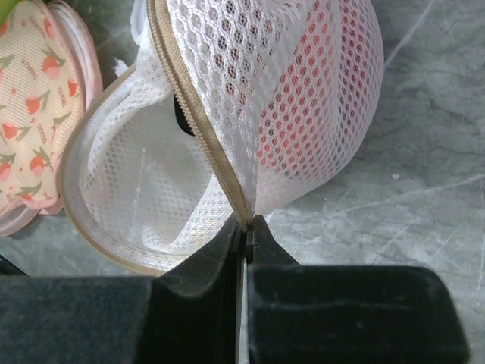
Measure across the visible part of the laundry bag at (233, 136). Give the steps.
Real size ≈ 17.1 cm
Opposite edges: (72, 136), (363, 136)
Size in pixels = 363 - 72 = 291 px
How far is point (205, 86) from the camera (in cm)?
10.1
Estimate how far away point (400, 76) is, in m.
0.20
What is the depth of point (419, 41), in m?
0.19
